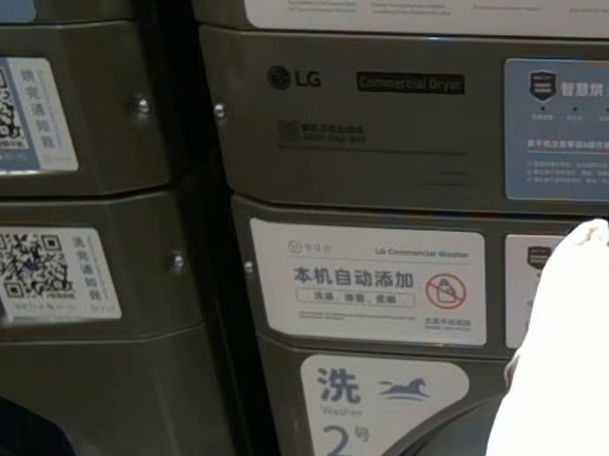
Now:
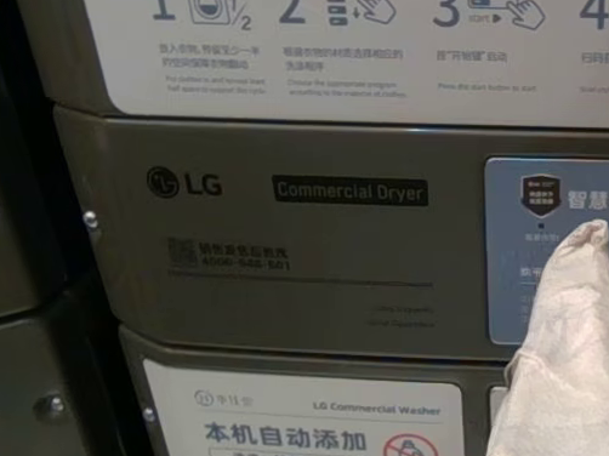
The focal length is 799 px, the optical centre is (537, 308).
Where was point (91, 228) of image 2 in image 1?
[219, 117]
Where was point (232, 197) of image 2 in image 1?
[327, 88]
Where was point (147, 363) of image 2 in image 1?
[253, 221]
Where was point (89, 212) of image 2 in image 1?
[218, 105]
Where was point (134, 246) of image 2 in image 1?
[254, 126]
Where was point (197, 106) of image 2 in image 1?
[307, 21]
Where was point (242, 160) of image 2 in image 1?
[336, 61]
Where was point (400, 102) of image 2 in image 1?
[447, 19]
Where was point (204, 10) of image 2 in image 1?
out of view
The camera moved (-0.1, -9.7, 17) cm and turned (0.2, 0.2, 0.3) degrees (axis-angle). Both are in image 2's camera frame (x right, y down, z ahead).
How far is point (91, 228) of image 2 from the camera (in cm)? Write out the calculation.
In image 1: (219, 117)
Lens distortion: small
Without the rotation = (219, 117) rotated by (-0.2, -0.2, -0.3) degrees = (215, 121)
Parallax in x = 215 - 91 = 124 px
Pixels from centre = 215 - 537 = -322 px
Depth = (focal length × move right - pixels from centre × move ahead) / parallax = (799 × (-0.1) - (-322) × 17) / 124 = (-79.9 - (-5474)) / 124 = 5394.1 / 124 = 43.5 cm
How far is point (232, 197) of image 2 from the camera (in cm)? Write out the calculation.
In image 1: (327, 88)
Lens distortion: small
Without the rotation = (327, 88) rotated by (-0.2, -0.2, -0.3) degrees = (323, 92)
Parallax in y = 92 - 197 = -105 px
Pixels from centre = 92 - 308 = -216 px
Depth = (focal length × move down - pixels from centre × move ahead) / parallax = (799 × (-9.7) - (-216) × 17) / (-105) = (-7750.3 - (-3672)) / (-105) = -4078.3 / (-105) = 38.8 cm
